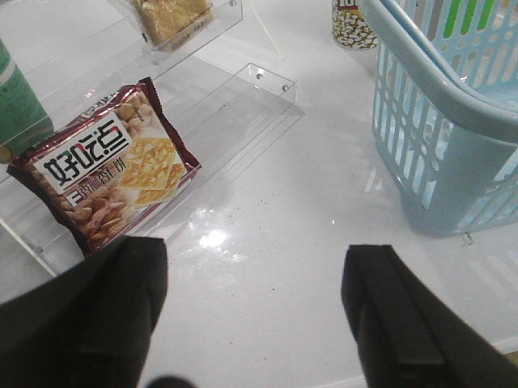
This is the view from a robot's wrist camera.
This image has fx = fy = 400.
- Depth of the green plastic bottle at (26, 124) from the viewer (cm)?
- 34.4 cm
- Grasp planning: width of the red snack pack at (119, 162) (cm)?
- 13.8 cm
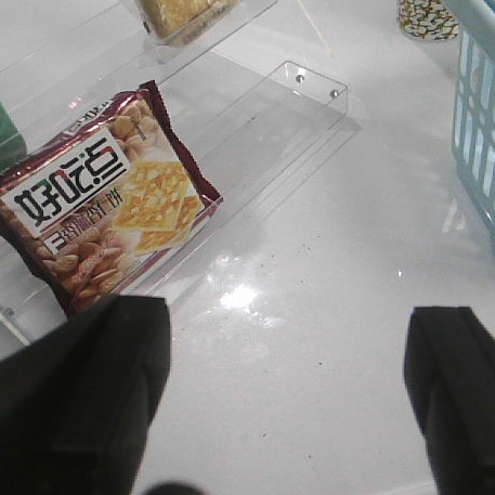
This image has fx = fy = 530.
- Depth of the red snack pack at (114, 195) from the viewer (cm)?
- 37.3 cm
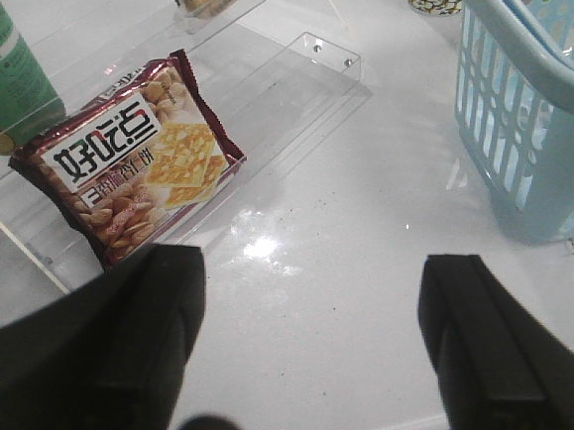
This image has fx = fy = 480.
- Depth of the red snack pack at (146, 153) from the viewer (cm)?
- 37.2 cm
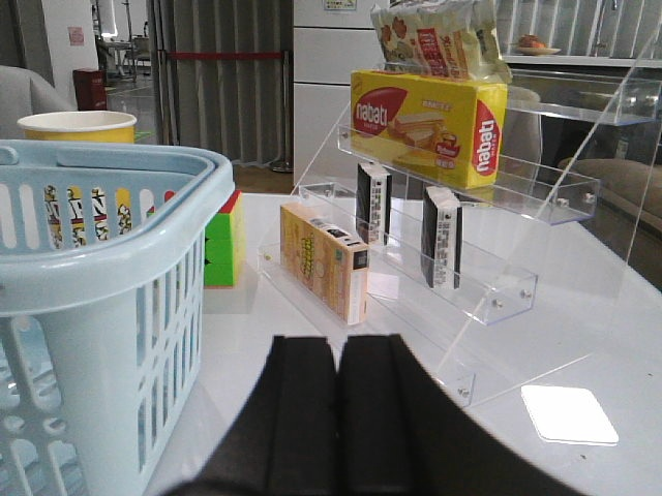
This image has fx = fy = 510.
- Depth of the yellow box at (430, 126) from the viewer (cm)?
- 48.3 cm
